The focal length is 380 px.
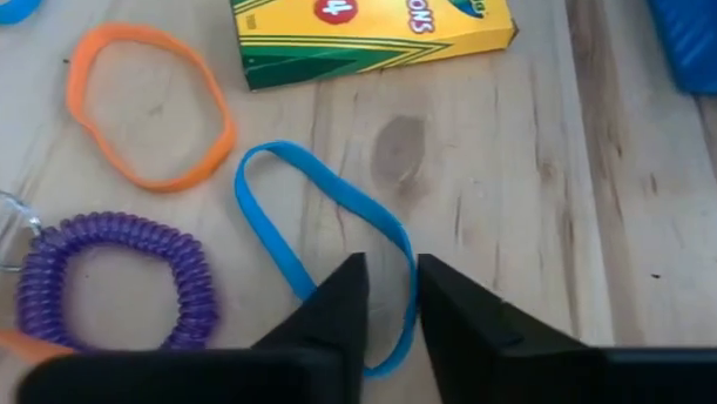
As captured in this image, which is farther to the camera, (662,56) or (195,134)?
(662,56)

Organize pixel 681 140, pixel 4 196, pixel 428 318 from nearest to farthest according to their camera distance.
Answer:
1. pixel 428 318
2. pixel 4 196
3. pixel 681 140

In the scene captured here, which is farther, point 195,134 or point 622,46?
point 622,46

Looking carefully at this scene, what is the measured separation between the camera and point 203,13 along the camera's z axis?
141 mm

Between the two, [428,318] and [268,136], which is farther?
[268,136]

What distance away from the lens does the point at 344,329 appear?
63 millimetres

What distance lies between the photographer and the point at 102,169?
0.117m

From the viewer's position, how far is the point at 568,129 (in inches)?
5.22

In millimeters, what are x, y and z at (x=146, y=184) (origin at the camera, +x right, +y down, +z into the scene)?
(-64, -5, 114)

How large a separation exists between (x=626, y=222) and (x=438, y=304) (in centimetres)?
8.1

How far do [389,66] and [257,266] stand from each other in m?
0.083

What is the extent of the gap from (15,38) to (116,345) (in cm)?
11.5

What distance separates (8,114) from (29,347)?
0.077m

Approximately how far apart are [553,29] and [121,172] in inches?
6.48

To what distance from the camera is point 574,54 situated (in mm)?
145

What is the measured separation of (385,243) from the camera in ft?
0.375

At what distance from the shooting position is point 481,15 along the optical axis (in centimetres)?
13.3

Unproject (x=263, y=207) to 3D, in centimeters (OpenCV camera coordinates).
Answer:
(-2.9, 0.2, 11.6)

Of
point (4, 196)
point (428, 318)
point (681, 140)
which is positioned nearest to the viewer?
point (428, 318)

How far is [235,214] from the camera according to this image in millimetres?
115

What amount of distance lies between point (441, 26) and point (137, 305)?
0.128 m

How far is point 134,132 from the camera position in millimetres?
122

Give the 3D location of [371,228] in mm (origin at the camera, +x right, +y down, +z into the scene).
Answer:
(4, 8, 116)
